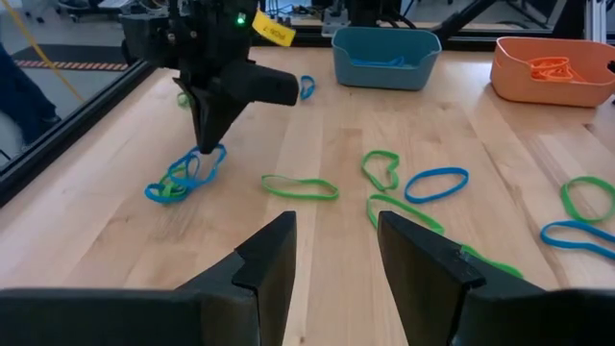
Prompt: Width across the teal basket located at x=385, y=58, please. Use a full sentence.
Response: The teal basket located at x=385, y=58 has a width of 142 mm.

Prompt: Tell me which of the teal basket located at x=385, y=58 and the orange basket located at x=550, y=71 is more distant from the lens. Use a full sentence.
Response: Comparing how far the teal basket located at x=385, y=58 and the orange basket located at x=550, y=71 are from the camera, the farther is the teal basket.

